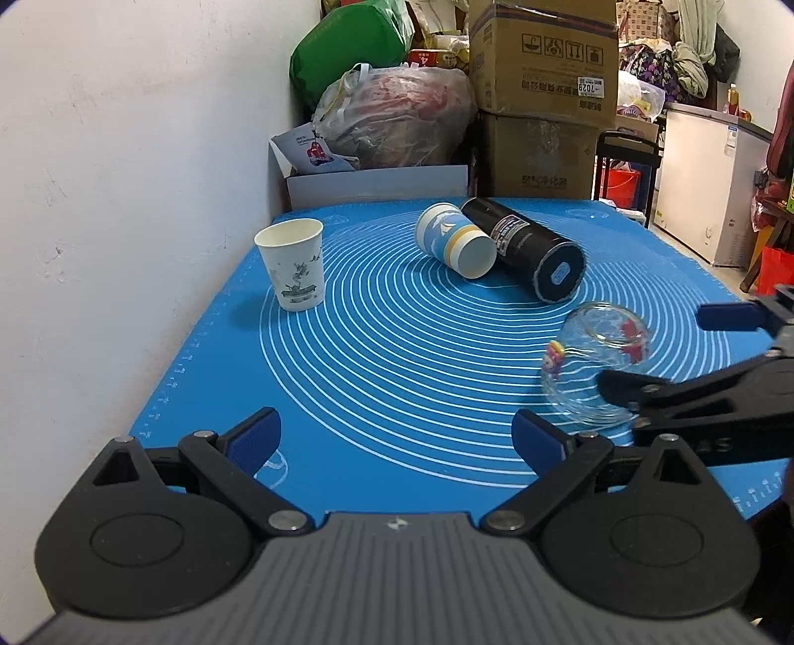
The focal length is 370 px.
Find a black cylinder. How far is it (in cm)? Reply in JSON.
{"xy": [544, 260], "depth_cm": 32.8}
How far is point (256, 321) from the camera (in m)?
0.364
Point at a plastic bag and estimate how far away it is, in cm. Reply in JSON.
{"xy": [392, 117], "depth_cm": 68.2}
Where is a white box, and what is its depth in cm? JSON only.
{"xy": [417, 182], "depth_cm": 68.7}
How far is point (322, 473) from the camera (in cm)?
21.3
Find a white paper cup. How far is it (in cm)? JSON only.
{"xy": [291, 247], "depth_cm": 32.7}
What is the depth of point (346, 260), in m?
0.476
